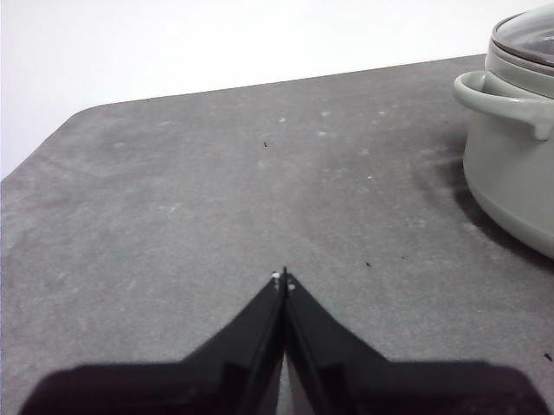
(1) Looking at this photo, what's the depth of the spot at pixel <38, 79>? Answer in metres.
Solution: 0.723 m
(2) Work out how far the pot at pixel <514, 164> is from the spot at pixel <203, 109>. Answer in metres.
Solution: 0.512 m
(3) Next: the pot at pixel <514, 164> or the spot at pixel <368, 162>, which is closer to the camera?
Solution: the pot at pixel <514, 164>
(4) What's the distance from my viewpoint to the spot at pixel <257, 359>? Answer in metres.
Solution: 0.081 m
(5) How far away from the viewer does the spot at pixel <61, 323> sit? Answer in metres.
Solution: 0.300 m
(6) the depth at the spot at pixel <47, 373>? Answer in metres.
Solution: 0.265 m
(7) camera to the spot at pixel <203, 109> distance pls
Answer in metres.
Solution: 0.667 m
